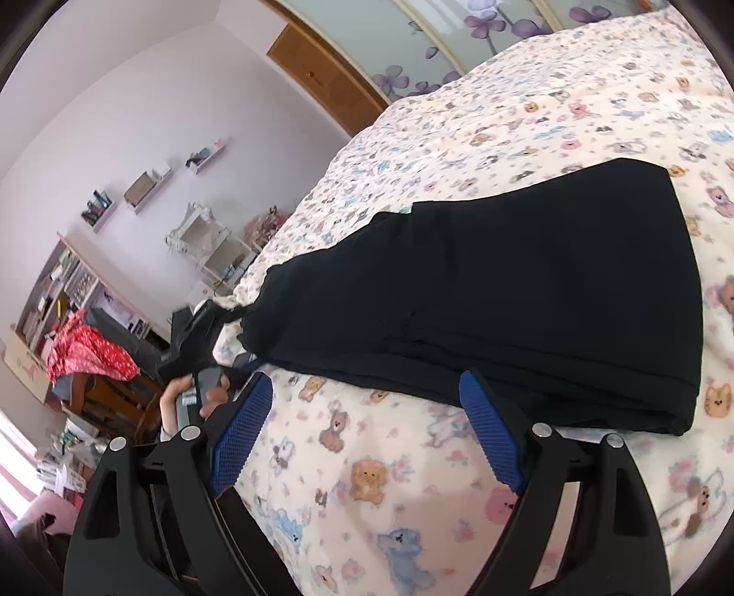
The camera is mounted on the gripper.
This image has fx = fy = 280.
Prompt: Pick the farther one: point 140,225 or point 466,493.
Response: Point 140,225

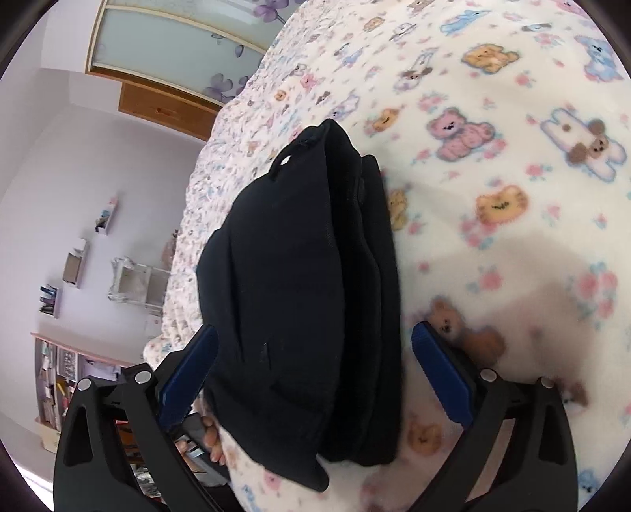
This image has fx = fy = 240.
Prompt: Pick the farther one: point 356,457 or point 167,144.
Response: Point 167,144

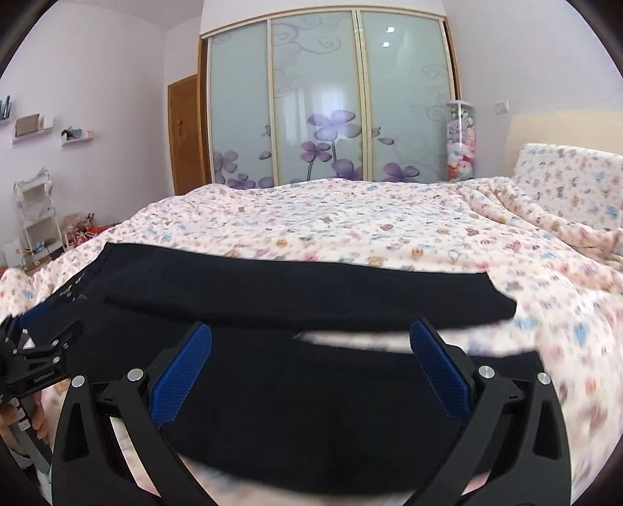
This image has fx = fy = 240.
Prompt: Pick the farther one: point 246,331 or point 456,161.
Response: Point 456,161

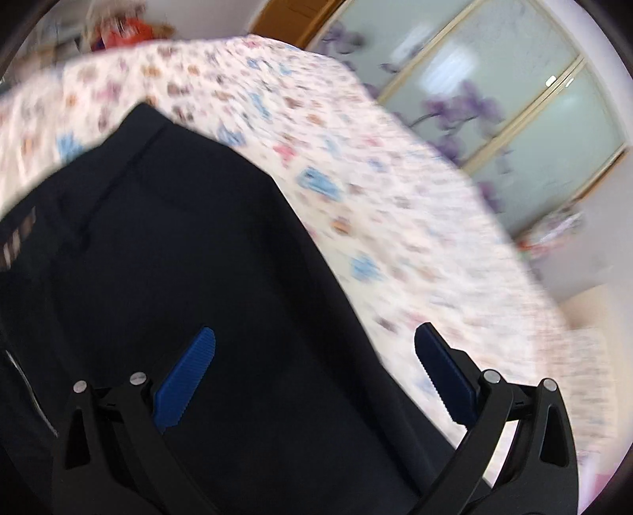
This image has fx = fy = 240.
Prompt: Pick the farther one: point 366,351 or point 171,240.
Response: Point 366,351

